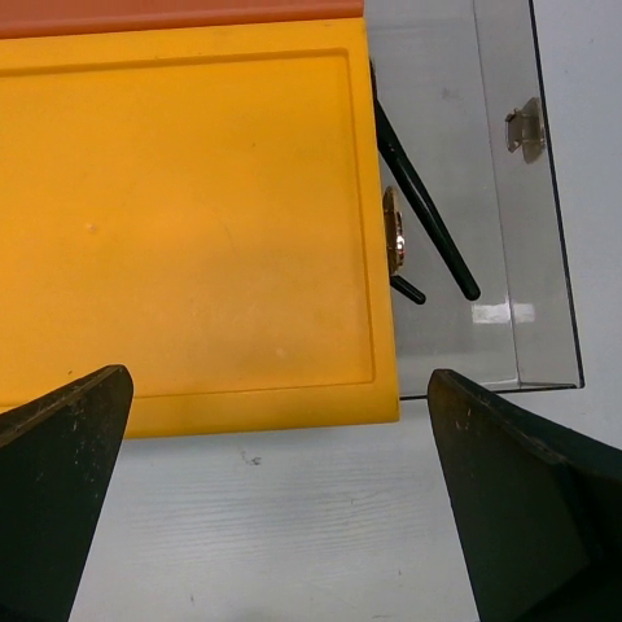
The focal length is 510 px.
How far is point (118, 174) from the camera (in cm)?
20.0
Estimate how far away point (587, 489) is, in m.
0.070
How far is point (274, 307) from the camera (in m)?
0.192
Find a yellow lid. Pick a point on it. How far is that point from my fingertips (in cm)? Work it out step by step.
Where the fingertips would meet: at (280, 377), depth ≈ 14.9 cm
Yellow lid: at (149, 201), depth ≈ 19.8 cm
Ahead = object depth - fingertip depth = 19.8 - 14.9 = 4.9 cm
Right of the fingertips ≈ -5.3 cm
Down from the fingertips ≈ -6.3 cm
Straight-line distance = sqrt(ahead^2 + right^2 + down^2) = sqrt(4.9^2 + (-5.3)^2 + (-6.3)^2) = 9.6 cm
